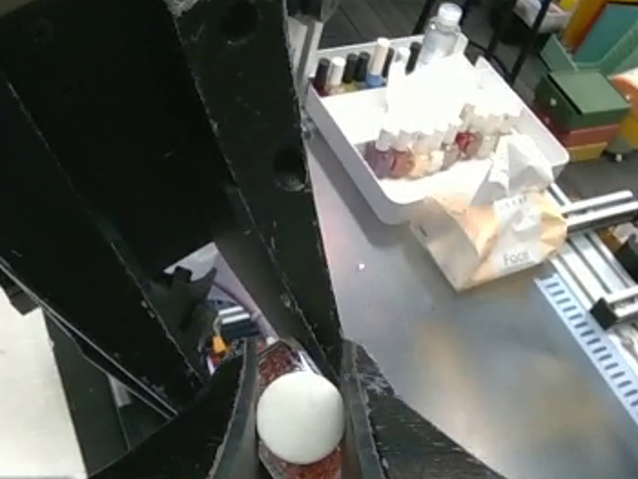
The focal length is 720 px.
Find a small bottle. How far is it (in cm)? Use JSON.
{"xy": [440, 40], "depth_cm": 90.0}
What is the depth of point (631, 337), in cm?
78.4
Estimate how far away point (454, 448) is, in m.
0.091
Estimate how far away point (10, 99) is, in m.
0.115
